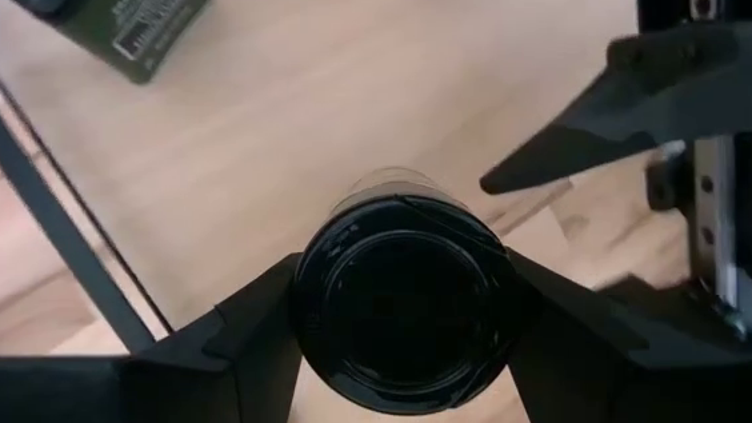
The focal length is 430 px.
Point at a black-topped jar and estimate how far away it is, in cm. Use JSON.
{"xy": [406, 328], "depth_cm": 8.0}
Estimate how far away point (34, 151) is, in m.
0.189
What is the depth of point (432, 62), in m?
0.219
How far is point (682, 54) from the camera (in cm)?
12.8
